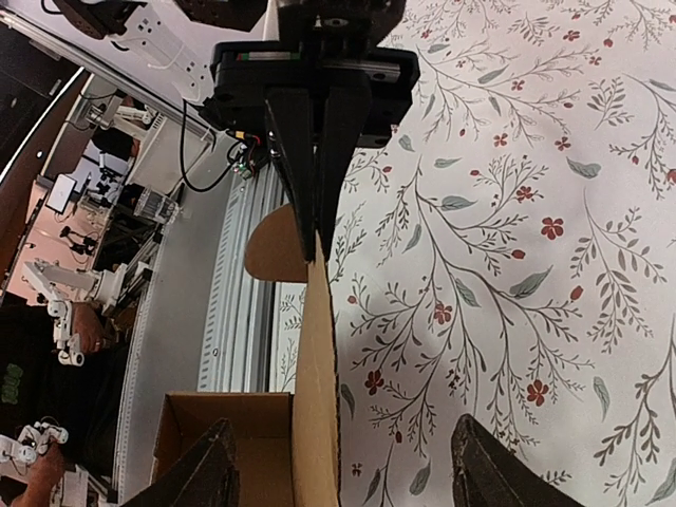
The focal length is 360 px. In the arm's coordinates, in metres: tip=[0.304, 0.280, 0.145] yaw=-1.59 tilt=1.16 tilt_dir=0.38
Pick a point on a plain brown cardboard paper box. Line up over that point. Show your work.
Plain brown cardboard paper box: at (273, 448)
Spot straight below the gripper: (503, 433)
Offset right in the image ≈ -0.187 m
Offset up in the image ≈ 0.003 m
Image right, in the arm's axes = (cos(yaw), sin(yaw)) = (cos(-1.59), sin(-1.59)) = (-0.019, -1.000)
Image up, in the arm's axes = (-sin(yaw), cos(yaw)) = (1.000, -0.019)
Move = offset right × image right + offset up × image up = -0.187 × (-0.019, -1.000) + 0.003 × (1.000, -0.019) = (0.007, 0.187) m
New position = tip + move = (0.304, 0.280) + (0.007, 0.187) = (0.311, 0.467) m
Length of the move = √(0.007² + 0.187²) = 0.187 m
Already lined up (within 0.02 m)? 0.187 ≥ 0.02, so no
